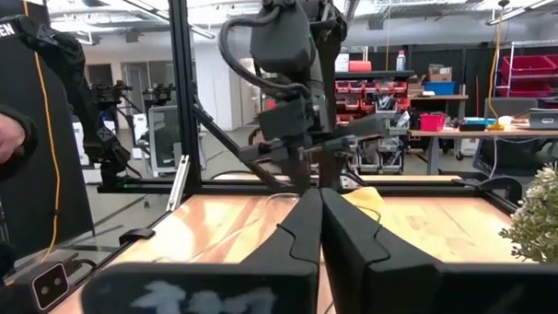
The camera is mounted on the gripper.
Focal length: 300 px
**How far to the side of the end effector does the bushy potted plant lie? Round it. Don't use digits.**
Right by nine inches.

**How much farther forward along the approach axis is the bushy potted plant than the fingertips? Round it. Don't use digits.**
Five inches.

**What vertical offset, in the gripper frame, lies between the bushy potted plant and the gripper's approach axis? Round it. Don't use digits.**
Down by four inches.

